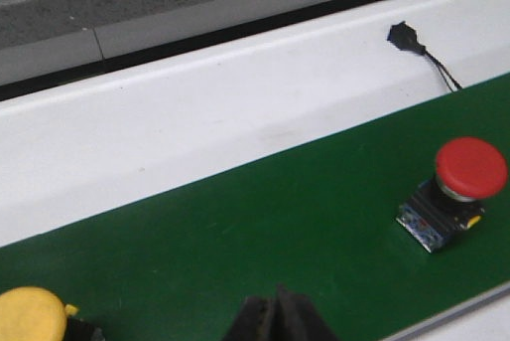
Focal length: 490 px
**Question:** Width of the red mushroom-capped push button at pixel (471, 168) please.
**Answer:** 3.6 centimeters.

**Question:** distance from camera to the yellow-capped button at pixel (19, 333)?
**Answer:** 21.9 centimeters.

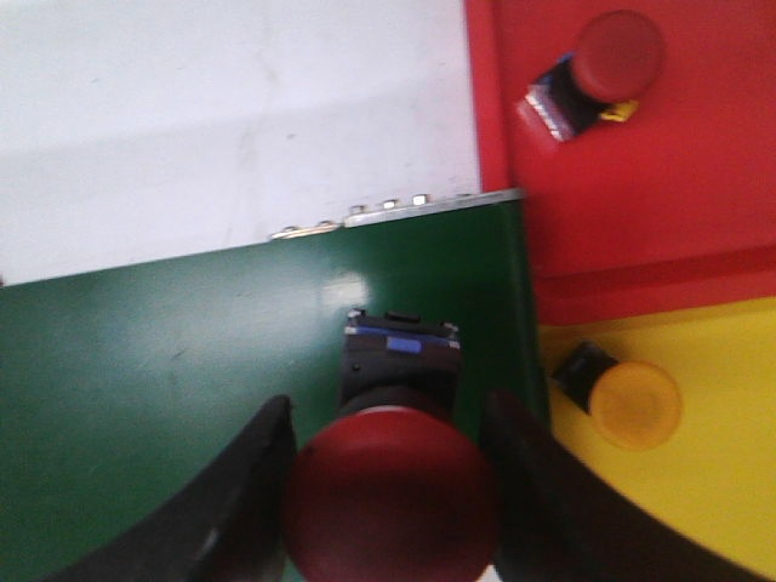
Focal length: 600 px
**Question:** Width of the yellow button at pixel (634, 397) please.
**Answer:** 3.7 centimeters.

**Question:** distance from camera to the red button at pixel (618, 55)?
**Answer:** 24.9 centimeters.

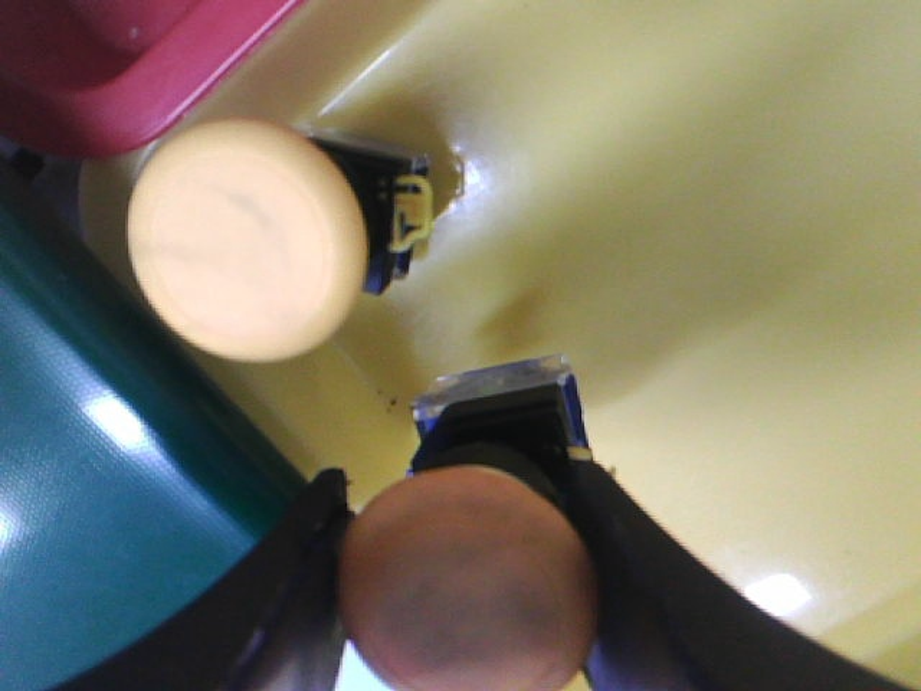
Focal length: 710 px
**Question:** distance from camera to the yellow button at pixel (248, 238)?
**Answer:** 11.3 centimeters.

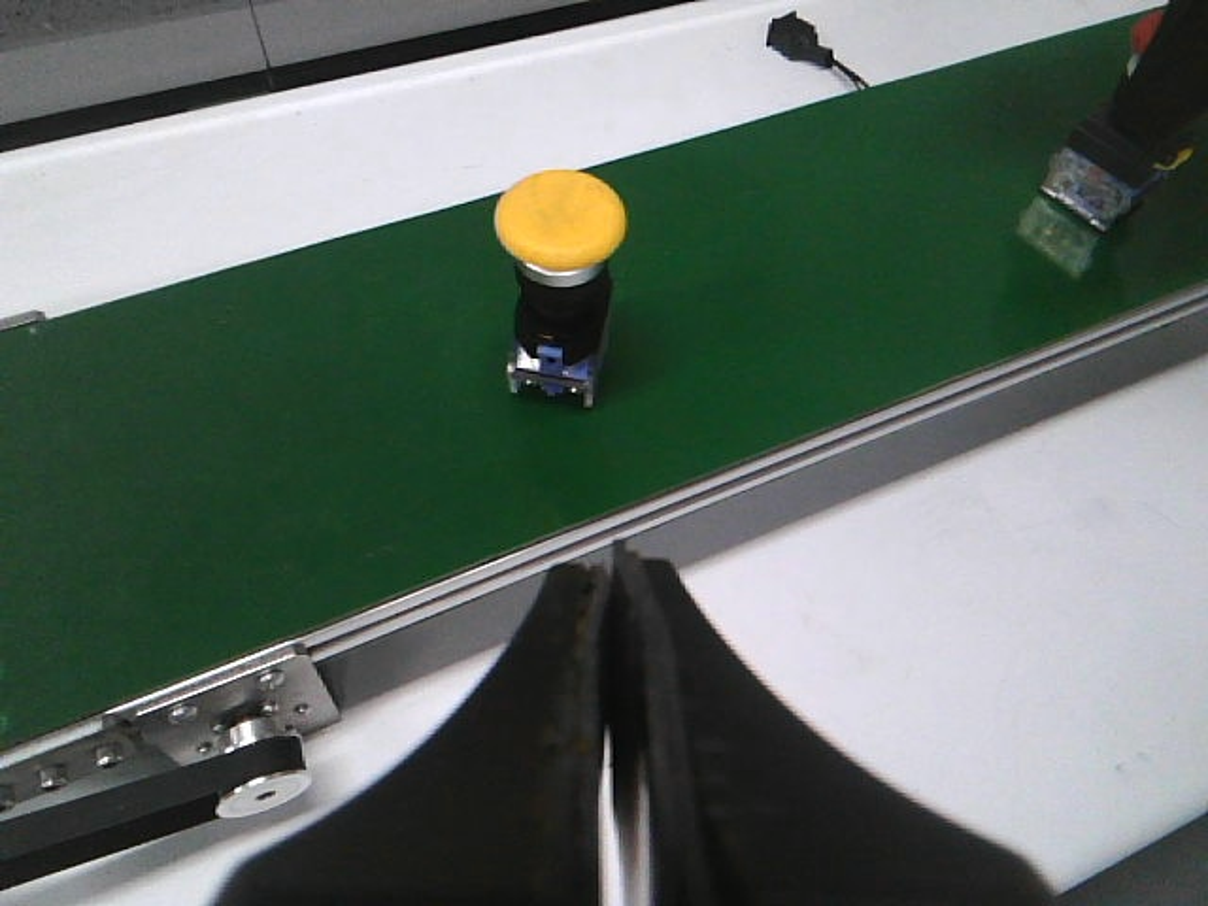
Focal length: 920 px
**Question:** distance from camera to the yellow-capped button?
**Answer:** 25.8 centimeters.

